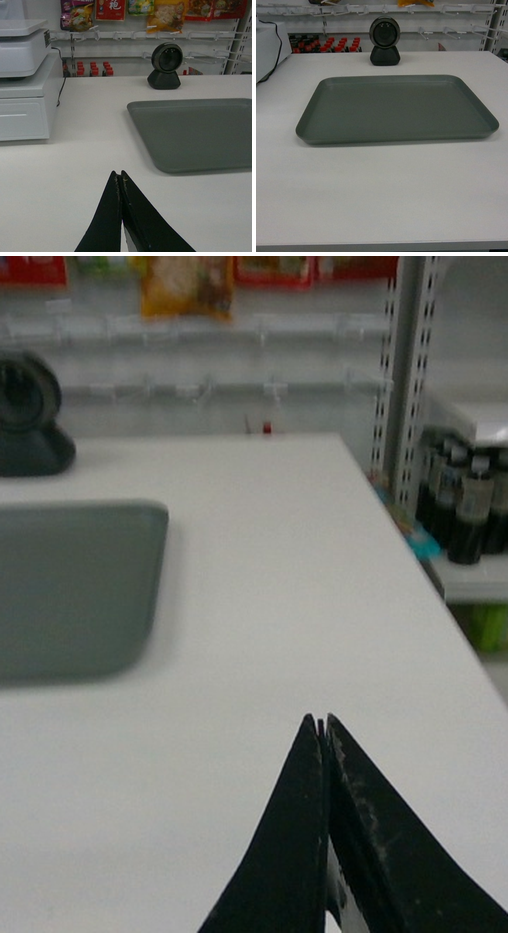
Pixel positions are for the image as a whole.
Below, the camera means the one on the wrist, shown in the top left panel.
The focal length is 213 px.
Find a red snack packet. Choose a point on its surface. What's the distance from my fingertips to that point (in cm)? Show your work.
Where the fingertips would meet: at (115, 177), depth ~ 10.0 cm
Red snack packet: at (109, 9), depth ~ 107.0 cm
Ahead = object depth - fingertip depth = 107.0 - 10.0 = 97.0 cm
Right of the fingertips ~ 5.3 cm
Down from the fingertips ~ -63.8 cm
Distance = sqrt(ahead**2 + right**2 + down**2) = sqrt(97.0**2 + 5.3**2 + (-63.8)**2) = 116.2 cm
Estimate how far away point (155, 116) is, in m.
0.497
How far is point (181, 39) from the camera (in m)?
1.181
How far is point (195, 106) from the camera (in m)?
0.539
